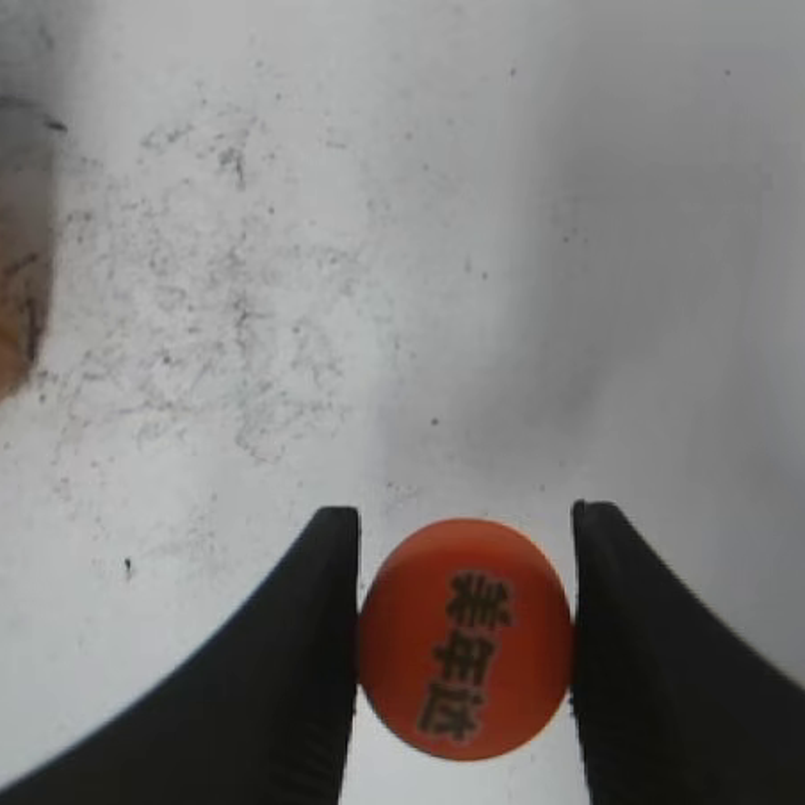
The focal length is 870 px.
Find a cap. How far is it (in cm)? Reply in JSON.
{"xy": [463, 636], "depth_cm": 10.4}
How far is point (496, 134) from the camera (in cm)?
15.6
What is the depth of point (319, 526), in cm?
11.0
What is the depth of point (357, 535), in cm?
11.3
